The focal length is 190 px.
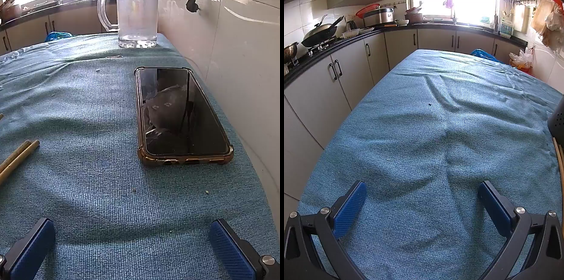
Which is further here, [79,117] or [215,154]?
[79,117]

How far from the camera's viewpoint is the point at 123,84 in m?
0.226

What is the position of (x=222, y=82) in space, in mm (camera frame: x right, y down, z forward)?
(200, -147, 407)

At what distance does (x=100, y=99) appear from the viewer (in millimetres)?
202

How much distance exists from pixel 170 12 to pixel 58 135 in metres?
0.811

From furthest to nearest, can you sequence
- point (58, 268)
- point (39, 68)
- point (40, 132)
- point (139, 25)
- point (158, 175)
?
1. point (139, 25)
2. point (39, 68)
3. point (40, 132)
4. point (158, 175)
5. point (58, 268)

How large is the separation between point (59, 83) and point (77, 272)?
0.227 metres

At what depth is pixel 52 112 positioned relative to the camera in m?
0.185

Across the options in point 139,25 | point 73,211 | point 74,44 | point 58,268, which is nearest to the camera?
point 58,268

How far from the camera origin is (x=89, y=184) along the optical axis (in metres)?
0.127

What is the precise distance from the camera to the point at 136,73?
0.236m

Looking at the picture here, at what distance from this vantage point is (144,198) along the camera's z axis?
0.396 feet

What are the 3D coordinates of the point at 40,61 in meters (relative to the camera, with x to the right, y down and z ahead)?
(-0.194, -0.164, 0.309)

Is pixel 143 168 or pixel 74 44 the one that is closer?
pixel 143 168

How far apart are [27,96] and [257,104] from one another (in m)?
0.377

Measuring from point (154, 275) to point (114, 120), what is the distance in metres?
0.137

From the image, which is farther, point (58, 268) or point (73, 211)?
point (73, 211)

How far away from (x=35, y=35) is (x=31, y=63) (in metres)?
1.141

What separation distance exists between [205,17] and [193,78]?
35.8 centimetres

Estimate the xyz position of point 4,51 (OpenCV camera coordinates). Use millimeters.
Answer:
(-1056, -767, 1075)

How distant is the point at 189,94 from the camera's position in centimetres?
19.8

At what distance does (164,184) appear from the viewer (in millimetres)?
129

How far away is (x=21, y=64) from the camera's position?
314 mm
